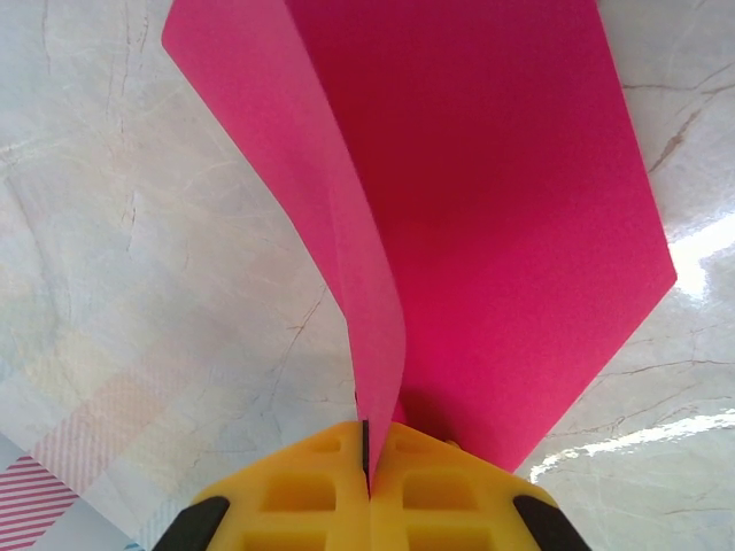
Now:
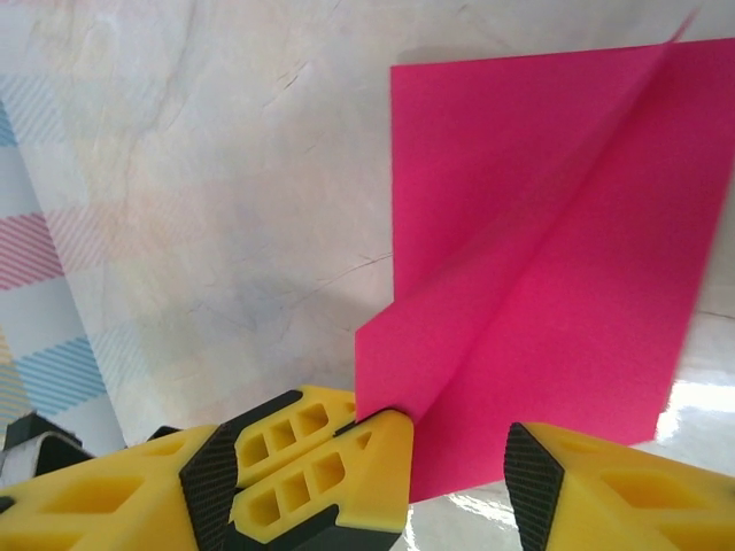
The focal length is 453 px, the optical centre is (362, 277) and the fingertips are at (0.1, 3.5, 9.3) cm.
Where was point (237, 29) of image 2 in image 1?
[64, 198]
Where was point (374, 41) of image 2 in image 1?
[171, 139]
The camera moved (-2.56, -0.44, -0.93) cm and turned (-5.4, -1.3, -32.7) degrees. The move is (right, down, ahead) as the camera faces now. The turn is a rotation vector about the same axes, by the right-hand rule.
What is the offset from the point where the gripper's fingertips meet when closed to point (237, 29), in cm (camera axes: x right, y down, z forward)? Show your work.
Same point in image 1: (64, 198)
Lens distortion: small
Corrected for the turn = (64, 198) rotated by (5.4, 1.3, 32.7) degrees = (171, 6)
Disparity in x = 171 − 237 = -66 px
Pixels from centre = 171 − 362 = -191 px
Depth = (focal length × move right − pixels from centre × move ahead) ÷ disparity = (453 × (-2.56) − (-191) × (-0.93)) ÷ (-66) = (-1159.68 − 177.63) ÷ (-66) = -1337.31 ÷ (-66) = 20.3 cm
Right of the camera = (x − centre x) × depth ÷ focal length = (237 − 362) × 20.3 ÷ 453 = -5.6 cm
Down from the camera = (y − centre y) × depth ÷ focal length = (29 − 277) × 20.3 ÷ 453 = -11.1 cm
Offset = (right, down, depth) − fingertips = (-5.6, -11.1, 20.3) − (0.1, 3.5, 9.3) = (-5.7, -14.6, 11.0) cm
Would the fingertips close on that exact spot? no
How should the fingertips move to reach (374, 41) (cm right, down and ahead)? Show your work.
Same point in image 1: (171, 139)
Lens distortion: small
Corrected for the turn = (171, 139) rotated by (5.4, 1.3, 32.7) degrees = (295, 11)
Disparity in x = 295 − 374 = -79 px
Pixels from centre = 295 − 362 = -67 px
Depth = (focal length × move right − pixels from centre × move ahead) ÷ disparity = (453 × (-2.56) − (-67) × (-0.93)) ÷ (-79) = (-1159.68 − 62.31) ÷ (-79) = -1221.99 ÷ (-79) = 15.5 cm
Right of the camera = (x − centre x) × depth ÷ focal length = (374 − 362) × 15.5 ÷ 453 = 0.4 cm
Down from the camera = (y − centre y) × depth ÷ focal length = (41 − 277) × 15.5 ÷ 453 = -8.1 cm
Offset = (right, down, depth) − fingertips = (0.4, -8.1, 15.5) − (0.1, 3.5, 9.3) = (0.3, -11.6, 6.2) cm
Would the fingertips close on that exact spot? no
